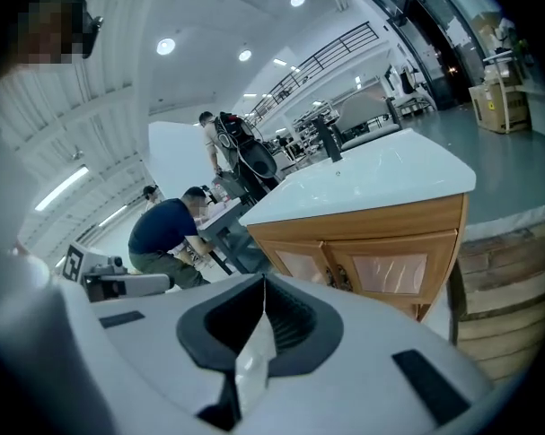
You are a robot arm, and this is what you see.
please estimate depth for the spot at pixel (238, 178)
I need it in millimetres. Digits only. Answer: 1465
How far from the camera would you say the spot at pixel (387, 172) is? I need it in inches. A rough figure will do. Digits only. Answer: 8
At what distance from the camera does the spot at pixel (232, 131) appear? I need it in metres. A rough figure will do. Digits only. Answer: 1.17
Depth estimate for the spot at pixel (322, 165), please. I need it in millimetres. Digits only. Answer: 536
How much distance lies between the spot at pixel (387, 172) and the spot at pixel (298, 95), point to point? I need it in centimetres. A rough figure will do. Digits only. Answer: 629
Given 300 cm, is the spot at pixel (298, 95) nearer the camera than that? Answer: no
